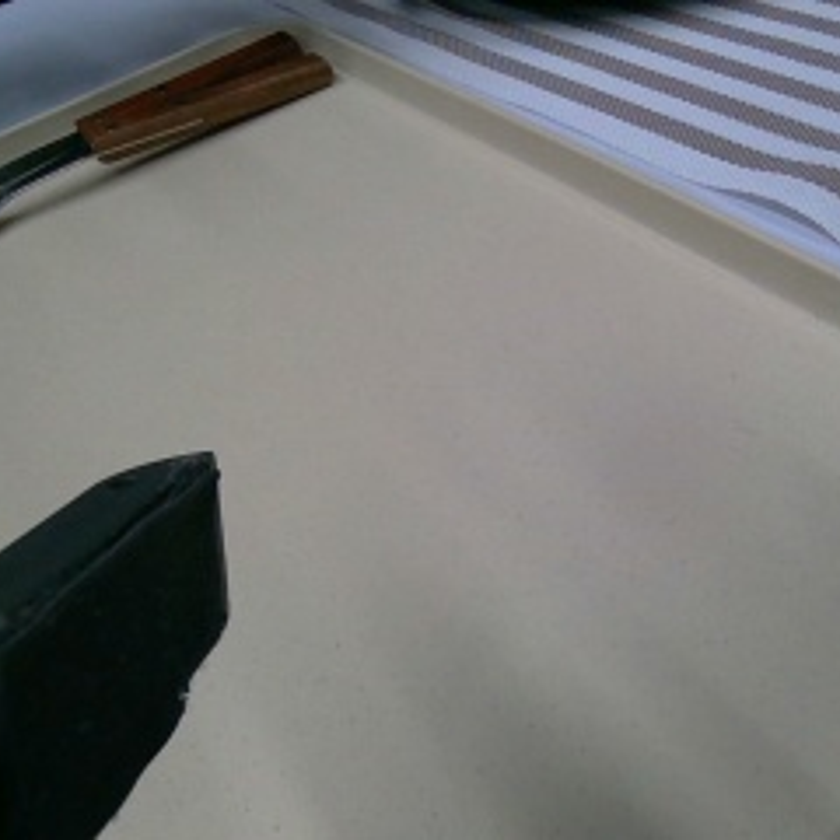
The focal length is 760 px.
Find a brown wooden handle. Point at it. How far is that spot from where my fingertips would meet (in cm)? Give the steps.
Where the fingertips would meet: pixel (576, 464), depth: about 11.2 cm
Brown wooden handle: pixel (267, 75), depth: about 30.8 cm
Forward = object depth - fingertip depth = 30.8 - 11.2 = 19.6 cm
Right of the fingertips: about -11.0 cm
Down from the fingertips: about -14.7 cm
Straight-line distance = sqrt(forward^2 + right^2 + down^2) = sqrt(19.6^2 + (-11.0)^2 + (-14.7)^2) = 26.9 cm
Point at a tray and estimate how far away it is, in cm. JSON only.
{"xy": [607, 449], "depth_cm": 17.5}
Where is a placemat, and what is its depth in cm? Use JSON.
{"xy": [803, 106], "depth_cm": 25.8}
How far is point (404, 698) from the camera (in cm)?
14.7
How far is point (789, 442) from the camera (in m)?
0.169
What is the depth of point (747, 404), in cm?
17.7
